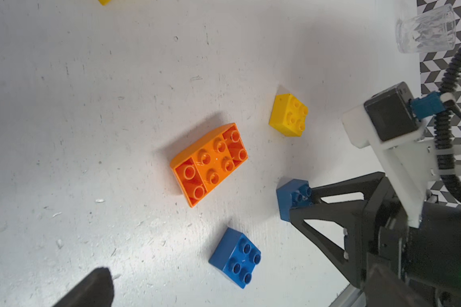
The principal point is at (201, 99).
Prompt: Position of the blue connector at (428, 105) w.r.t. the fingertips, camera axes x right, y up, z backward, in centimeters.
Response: (13.8, 5.9, -8.6)

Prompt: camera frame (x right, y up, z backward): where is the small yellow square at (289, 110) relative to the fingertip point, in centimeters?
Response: (6.7, 5.8, -17.4)

